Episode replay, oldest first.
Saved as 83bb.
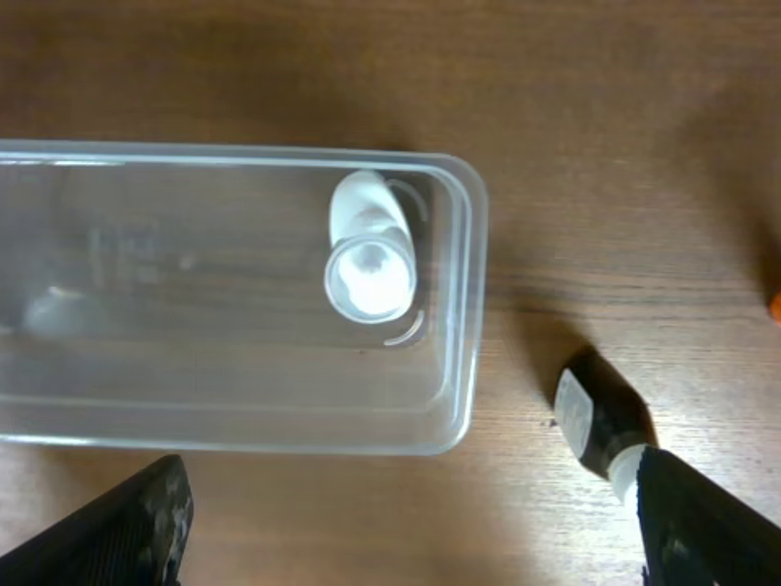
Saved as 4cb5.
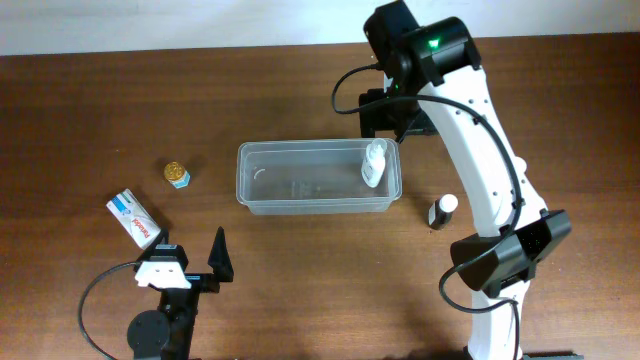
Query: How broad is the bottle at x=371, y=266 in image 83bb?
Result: 0.030 m
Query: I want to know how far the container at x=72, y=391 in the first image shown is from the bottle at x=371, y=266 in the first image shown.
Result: 0.267 m
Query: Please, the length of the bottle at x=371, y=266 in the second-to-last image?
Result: 0.064 m
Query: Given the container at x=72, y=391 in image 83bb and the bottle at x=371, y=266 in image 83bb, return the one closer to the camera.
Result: the bottle
